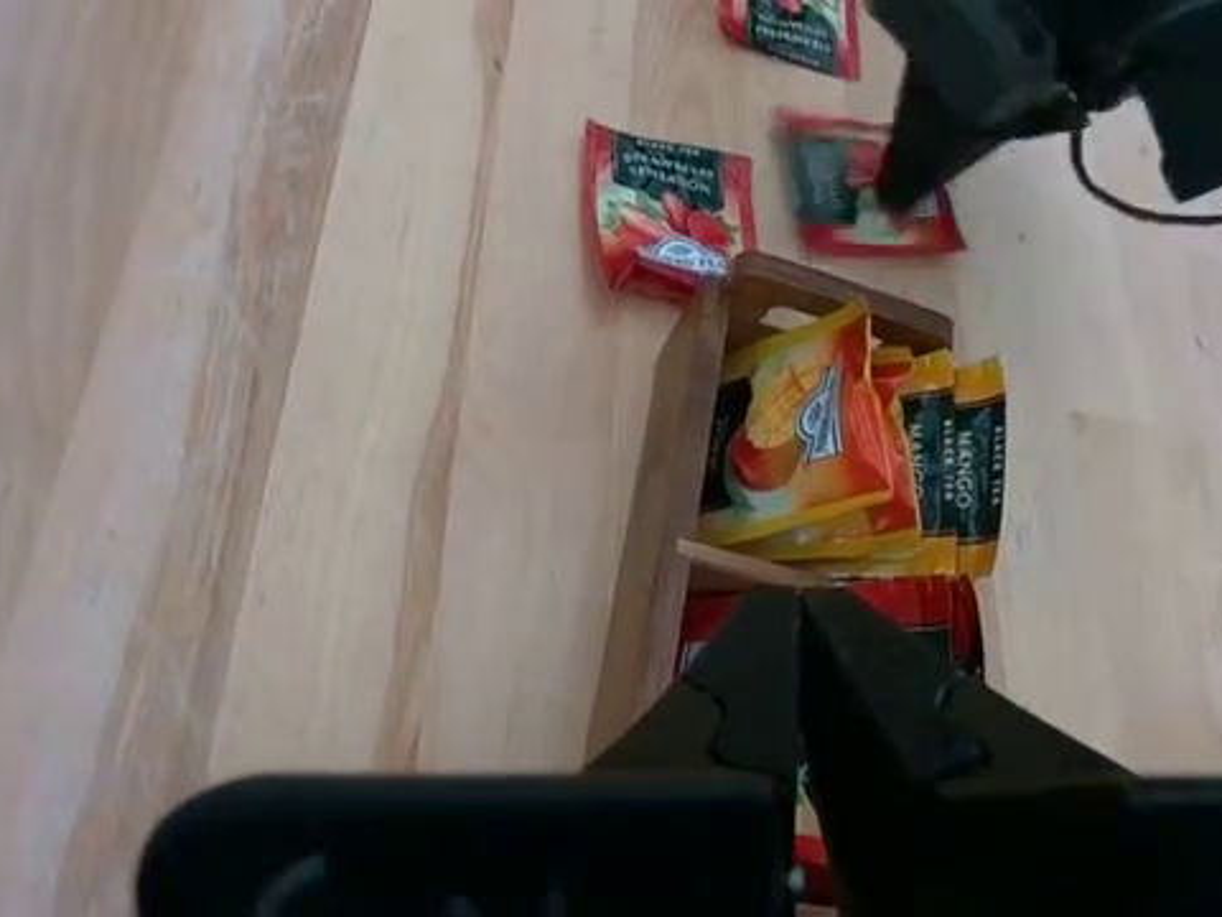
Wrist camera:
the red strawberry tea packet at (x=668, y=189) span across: 0.063 meters.
